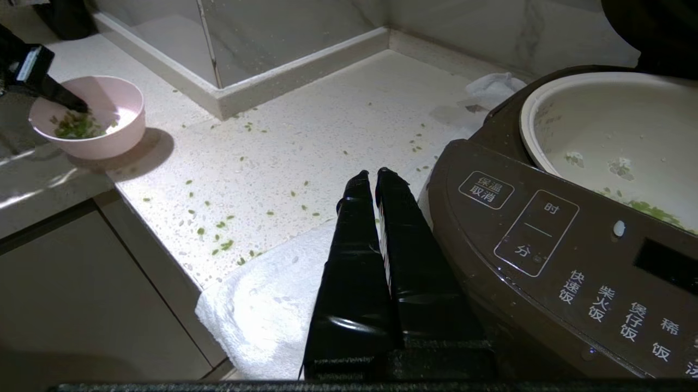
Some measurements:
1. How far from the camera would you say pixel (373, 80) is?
Looks like 65.8 centimeters.
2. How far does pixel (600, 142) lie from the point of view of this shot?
Around 35.1 centimeters.
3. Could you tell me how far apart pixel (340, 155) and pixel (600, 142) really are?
My estimate is 30.2 centimeters.
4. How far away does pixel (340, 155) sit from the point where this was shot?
That's 49.4 centimeters.
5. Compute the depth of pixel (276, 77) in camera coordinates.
Maybe 58.6 centimeters.
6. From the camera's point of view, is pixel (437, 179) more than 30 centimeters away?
no
